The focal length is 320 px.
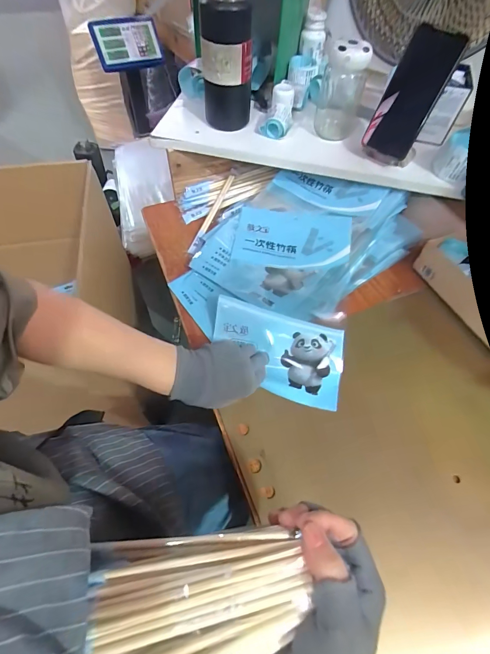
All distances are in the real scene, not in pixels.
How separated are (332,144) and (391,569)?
2.351 ft

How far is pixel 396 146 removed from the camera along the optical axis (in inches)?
20.69

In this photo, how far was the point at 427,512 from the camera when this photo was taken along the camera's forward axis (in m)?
0.539

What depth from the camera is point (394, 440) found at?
600 mm

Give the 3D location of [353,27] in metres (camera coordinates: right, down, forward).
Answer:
(0.224, -0.616, 0.663)

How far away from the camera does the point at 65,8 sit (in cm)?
122.4

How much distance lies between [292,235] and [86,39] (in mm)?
1374

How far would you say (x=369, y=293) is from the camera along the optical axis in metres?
0.570

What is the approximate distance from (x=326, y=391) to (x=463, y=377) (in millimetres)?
281

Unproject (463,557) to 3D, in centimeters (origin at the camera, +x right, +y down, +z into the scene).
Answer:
(33.3, 35.1, 49.1)

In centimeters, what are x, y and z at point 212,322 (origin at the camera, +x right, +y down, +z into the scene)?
(-5.1, -0.7, 50.8)

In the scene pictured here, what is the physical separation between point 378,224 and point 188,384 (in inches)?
17.04

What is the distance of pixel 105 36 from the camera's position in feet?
3.774

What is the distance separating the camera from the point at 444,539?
511 mm

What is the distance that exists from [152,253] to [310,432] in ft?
1.976

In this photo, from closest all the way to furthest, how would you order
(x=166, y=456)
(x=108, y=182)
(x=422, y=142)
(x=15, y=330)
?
1. (x=15, y=330)
2. (x=166, y=456)
3. (x=422, y=142)
4. (x=108, y=182)

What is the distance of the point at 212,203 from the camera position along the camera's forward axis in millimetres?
633

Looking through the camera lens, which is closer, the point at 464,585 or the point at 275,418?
the point at 464,585

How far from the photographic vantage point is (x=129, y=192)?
0.952 metres

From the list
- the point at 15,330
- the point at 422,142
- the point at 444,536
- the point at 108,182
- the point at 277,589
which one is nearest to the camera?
the point at 277,589

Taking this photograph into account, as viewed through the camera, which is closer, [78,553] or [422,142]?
[78,553]

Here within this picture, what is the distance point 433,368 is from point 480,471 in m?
0.183

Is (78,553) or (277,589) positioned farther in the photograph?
(277,589)
